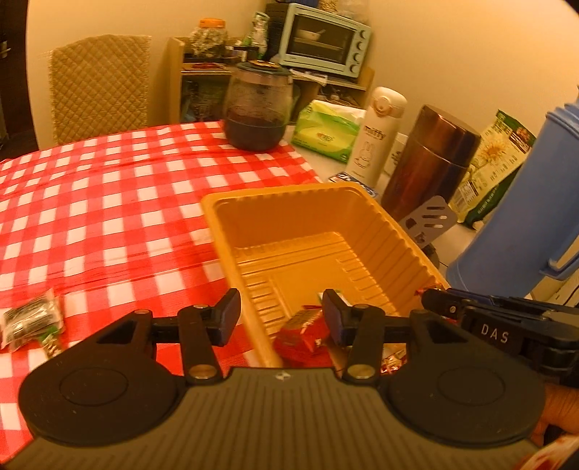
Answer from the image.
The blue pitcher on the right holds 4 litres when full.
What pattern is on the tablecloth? Red and white checks
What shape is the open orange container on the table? Rectangular with rounded corners
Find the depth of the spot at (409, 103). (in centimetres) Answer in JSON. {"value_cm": 99.7}
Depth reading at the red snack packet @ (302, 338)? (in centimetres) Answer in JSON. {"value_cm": 20.8}
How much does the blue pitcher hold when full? 4 litres
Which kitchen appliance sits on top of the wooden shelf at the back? Oven
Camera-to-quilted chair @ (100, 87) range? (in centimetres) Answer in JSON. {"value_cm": 76.3}
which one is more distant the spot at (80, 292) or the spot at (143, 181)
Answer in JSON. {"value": "spot at (143, 181)"}
